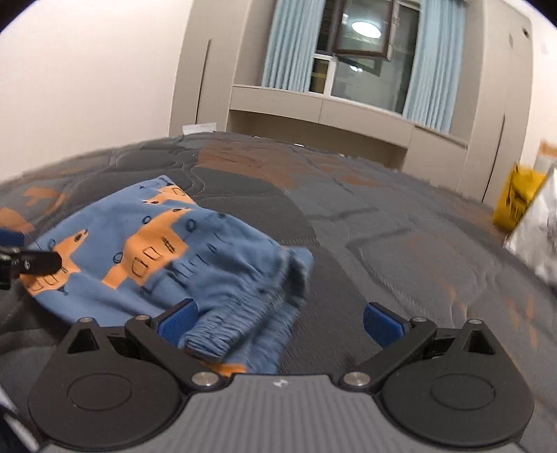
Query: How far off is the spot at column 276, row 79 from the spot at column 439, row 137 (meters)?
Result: 1.475
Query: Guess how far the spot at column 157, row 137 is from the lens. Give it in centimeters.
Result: 184.8
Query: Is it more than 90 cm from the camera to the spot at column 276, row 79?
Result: Yes
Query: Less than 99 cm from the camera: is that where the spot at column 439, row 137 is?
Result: No
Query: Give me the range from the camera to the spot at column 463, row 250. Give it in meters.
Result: 0.434
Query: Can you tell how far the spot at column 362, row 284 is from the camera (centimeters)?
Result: 25.9
